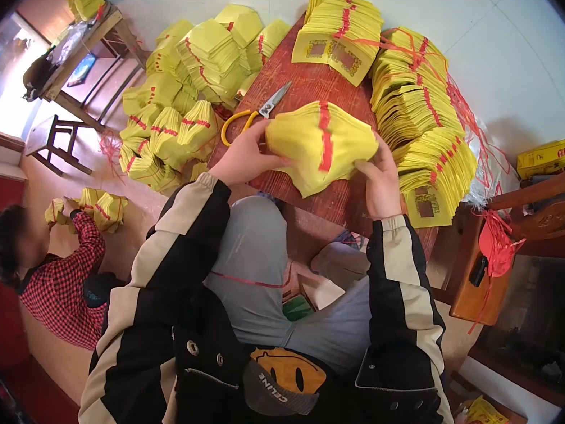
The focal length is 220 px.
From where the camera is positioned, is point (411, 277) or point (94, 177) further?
point (94, 177)

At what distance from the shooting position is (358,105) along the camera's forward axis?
0.497 m

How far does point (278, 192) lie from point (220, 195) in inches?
6.36

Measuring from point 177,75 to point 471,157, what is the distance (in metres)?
1.090

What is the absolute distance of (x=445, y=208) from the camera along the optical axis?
1.224 feet

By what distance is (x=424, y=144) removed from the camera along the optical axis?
1.189 feet

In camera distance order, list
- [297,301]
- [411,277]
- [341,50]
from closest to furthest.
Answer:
[411,277] < [341,50] < [297,301]

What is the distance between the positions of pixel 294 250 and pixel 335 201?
489 millimetres

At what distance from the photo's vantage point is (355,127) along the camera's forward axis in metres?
0.360

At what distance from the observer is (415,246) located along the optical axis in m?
0.325

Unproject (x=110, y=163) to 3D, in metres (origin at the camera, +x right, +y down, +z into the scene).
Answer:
(-0.929, -0.262, 0.899)

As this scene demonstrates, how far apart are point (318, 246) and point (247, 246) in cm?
60.3

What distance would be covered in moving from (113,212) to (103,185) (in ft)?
0.874

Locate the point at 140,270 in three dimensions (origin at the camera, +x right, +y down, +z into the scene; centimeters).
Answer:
(-21.2, 8.6, 27.0)

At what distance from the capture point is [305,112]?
0.360 meters

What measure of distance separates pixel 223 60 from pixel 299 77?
33.9 centimetres

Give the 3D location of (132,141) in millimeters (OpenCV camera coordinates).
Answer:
(-573, -268, 667)

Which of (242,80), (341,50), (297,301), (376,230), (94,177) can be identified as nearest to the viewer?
(376,230)

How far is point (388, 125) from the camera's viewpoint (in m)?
0.452

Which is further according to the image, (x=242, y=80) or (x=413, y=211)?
(x=242, y=80)

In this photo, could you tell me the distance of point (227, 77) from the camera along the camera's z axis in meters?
0.719

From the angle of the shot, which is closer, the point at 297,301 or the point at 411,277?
the point at 411,277

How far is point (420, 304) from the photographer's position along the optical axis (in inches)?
11.76
